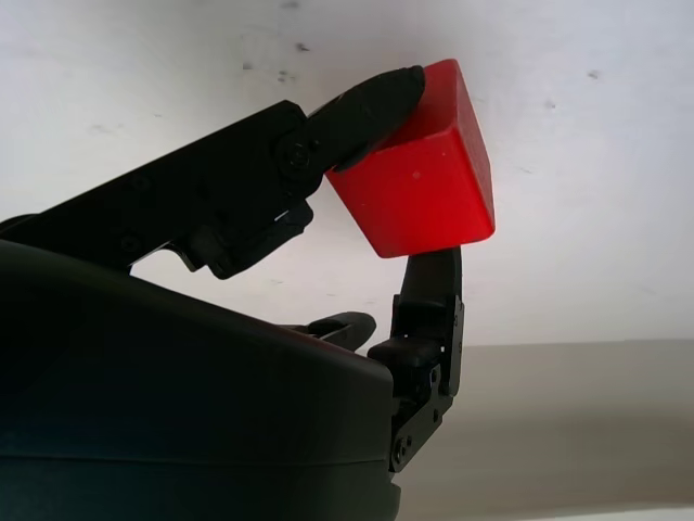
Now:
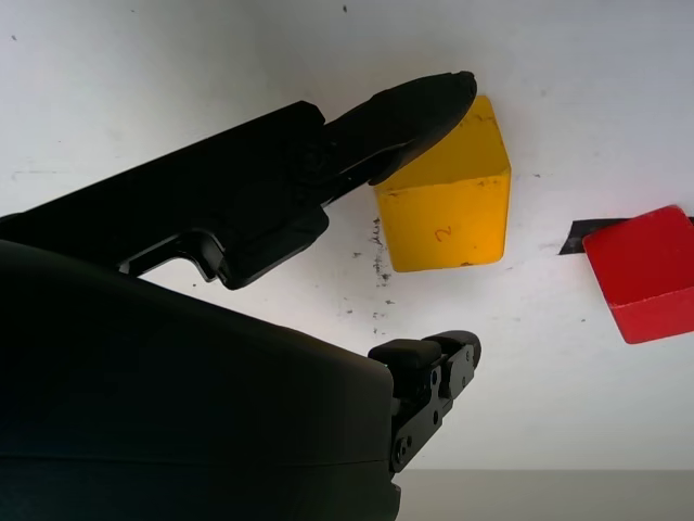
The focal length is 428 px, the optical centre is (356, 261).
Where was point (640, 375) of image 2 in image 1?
[586, 204]
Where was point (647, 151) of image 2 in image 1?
out of view
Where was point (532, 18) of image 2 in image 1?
out of view
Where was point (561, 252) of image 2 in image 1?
out of view
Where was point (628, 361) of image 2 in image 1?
[579, 182]
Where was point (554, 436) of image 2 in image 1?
[483, 295]
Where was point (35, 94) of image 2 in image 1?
out of view
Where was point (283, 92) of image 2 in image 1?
out of view
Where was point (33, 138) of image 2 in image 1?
out of view
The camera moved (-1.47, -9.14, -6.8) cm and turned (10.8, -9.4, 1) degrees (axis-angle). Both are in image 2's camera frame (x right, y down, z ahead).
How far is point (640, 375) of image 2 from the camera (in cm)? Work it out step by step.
Same point in image 1: (586, 204)
Lens distortion: small
Without the rotation = (586, 204) rotated by (-10.8, 9.4, -1) degrees = (683, 278)
Parallax in y = 278 − 375 = -97 px
Pixels from centre = 278 − 261 = 17 px
Depth = (focal length × move down − pixels from centre × move ahead) / parallax = (428 × (-9.14) − 17 × (-6.8)) / (-97) = (-3911.92 − (-115.6)) / (-97) = -3796.32 / (-97) = 39.1 cm
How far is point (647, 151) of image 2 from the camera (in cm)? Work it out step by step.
Same point in image 1: out of view, so can't triangulate
Depth ≈ 19.1 cm
